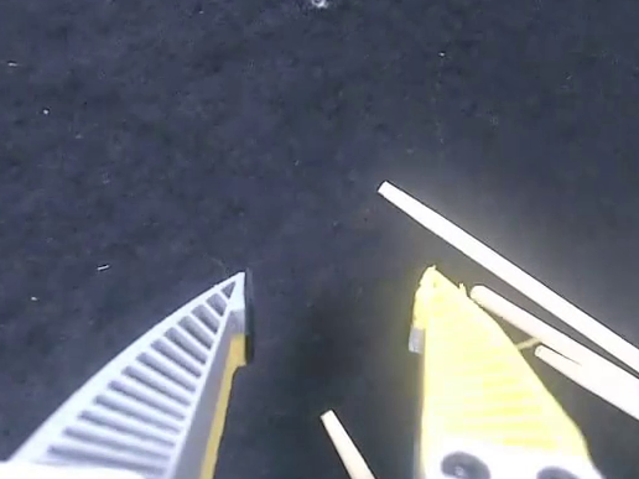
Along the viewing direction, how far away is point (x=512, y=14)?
21.3 cm
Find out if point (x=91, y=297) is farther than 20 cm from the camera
no
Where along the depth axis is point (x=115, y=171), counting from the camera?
17.1 cm
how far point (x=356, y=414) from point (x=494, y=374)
7.5 cm
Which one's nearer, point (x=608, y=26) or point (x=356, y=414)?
point (x=356, y=414)
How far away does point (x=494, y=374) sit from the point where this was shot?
9.9 cm
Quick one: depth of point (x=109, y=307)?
16.1 cm
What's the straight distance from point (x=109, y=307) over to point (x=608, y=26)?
20.9 cm
